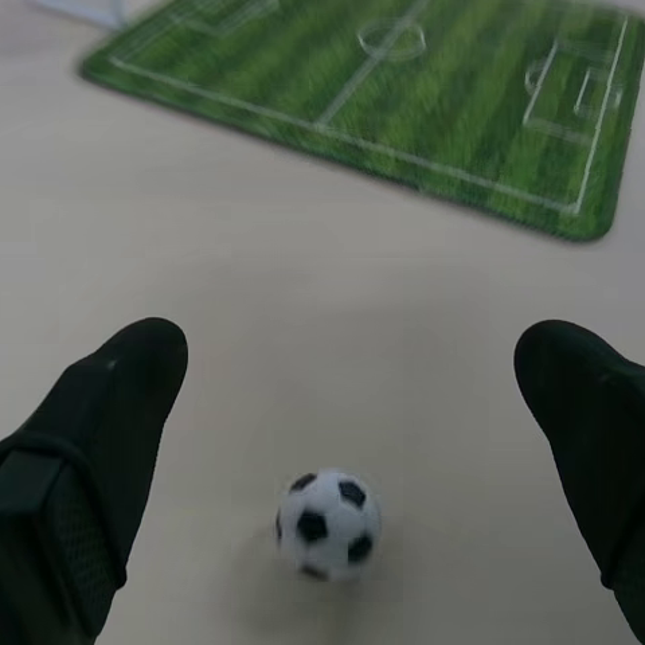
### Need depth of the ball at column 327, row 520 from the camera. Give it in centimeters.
10.7 centimeters.

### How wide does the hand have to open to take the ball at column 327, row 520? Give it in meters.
0.021 meters.

